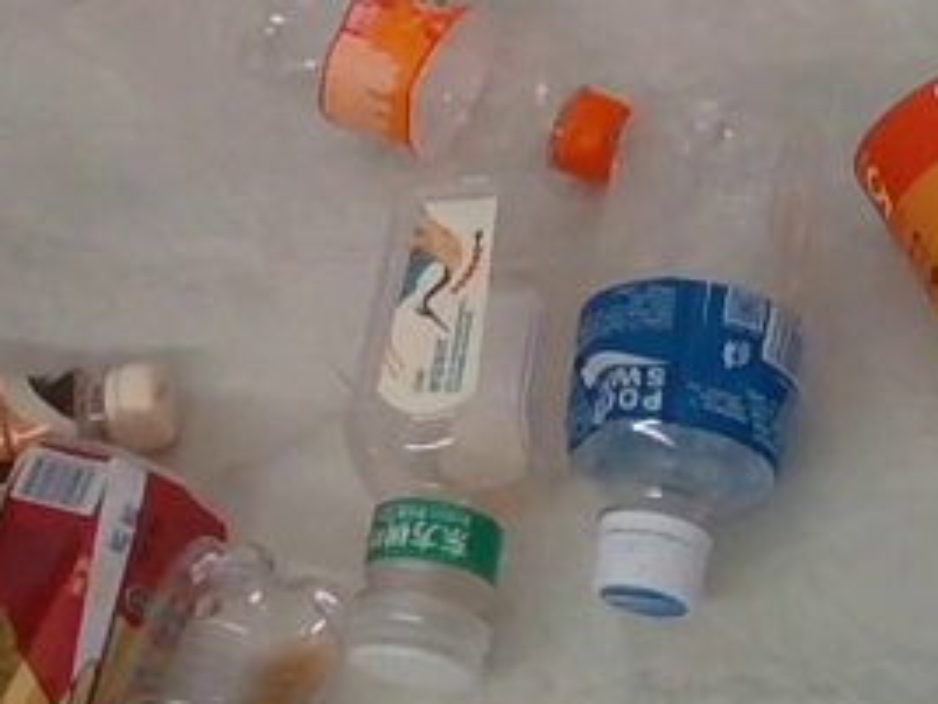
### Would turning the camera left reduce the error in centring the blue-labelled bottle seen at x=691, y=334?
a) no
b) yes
a

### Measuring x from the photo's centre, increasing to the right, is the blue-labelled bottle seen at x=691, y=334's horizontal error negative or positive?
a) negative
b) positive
b

